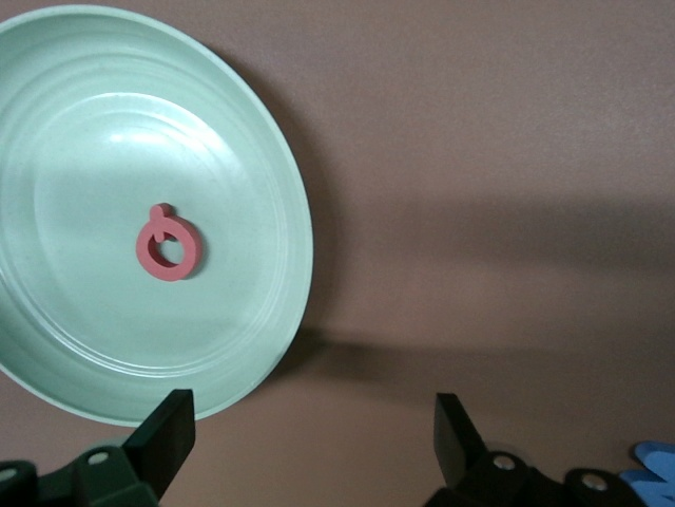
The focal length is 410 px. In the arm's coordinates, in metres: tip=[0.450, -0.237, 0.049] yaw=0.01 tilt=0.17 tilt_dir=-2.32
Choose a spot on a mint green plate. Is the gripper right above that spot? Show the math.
Mint green plate: at (124, 116)
Spot straight below the gripper: (333, 352)
Offset right in the picture ≈ -0.099 m
Offset up in the picture ≈ 0.123 m
Picture right, in the arm's axes = (cos(yaw), sin(yaw)) = (cos(0.01), sin(0.01)) = (1.000, 0.010)
Picture up, in the arm's axes = (-sin(yaw), cos(yaw)) = (-0.010, 1.000)
Move = offset right * picture right + offset up * picture up = -0.099 * (1.000, 0.010) + 0.123 * (-0.010, 1.000) = (-0.100, 0.122) m
Target = tip + move = (0.450, -0.237) + (-0.100, 0.122) = (0.350, -0.115) m
Distance to move = sqrt((-0.100)^2 + 0.122^2) = 0.158 m
Lined up (within 0.02 m)? 0.158 >= 0.02, so no
